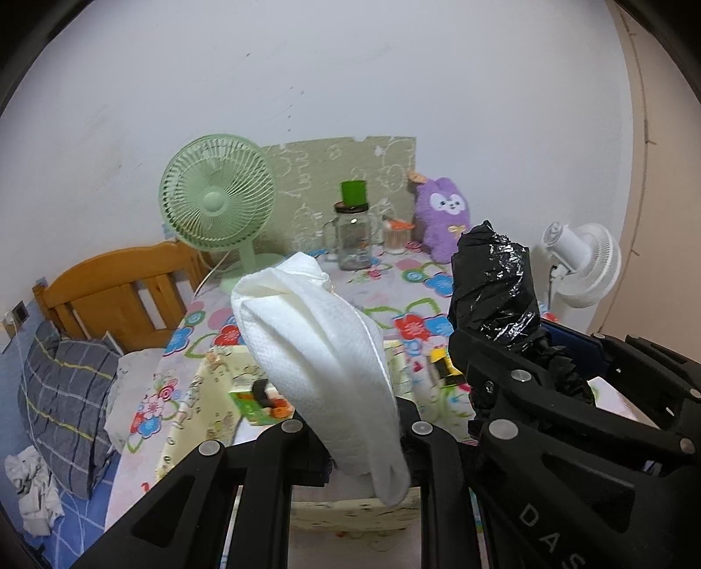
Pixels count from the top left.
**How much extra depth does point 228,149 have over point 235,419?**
8.1cm

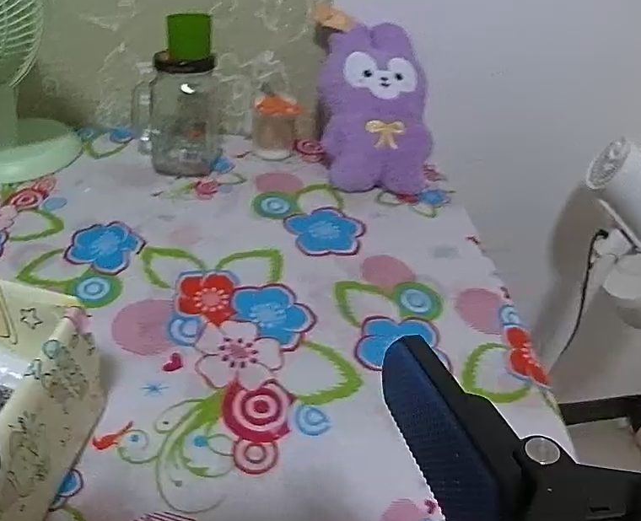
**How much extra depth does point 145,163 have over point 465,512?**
51.7cm

